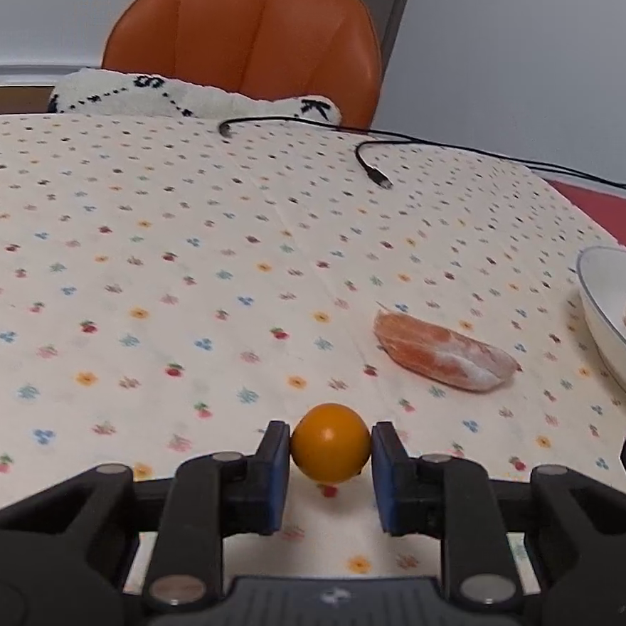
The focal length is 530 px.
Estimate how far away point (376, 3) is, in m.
1.61
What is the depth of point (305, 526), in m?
0.17
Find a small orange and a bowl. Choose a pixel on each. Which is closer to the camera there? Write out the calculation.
Small orange: pixel (329, 439), depth ≈ 14.6 cm
Bowl: pixel (613, 275), depth ≈ 36.1 cm
Comparison: 14.6 < 36.1
Closer to the camera: small orange
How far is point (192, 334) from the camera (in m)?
0.23
